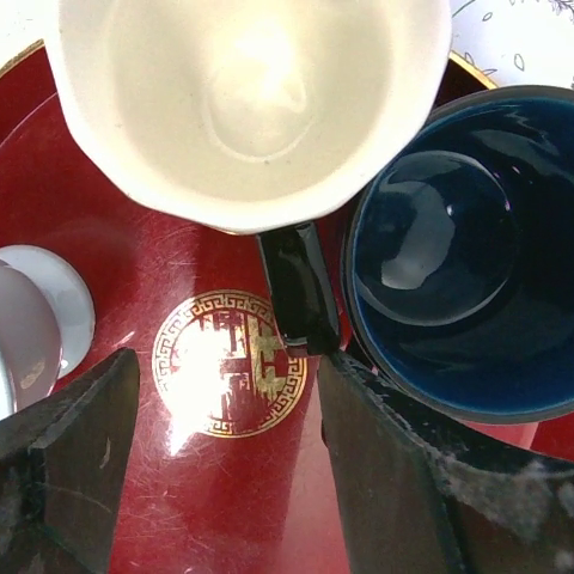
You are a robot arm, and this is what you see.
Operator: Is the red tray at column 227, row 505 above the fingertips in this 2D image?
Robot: No.
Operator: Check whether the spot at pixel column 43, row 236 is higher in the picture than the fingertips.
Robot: Yes.
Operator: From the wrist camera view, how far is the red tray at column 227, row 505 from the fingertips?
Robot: Looks like 12.4 cm.
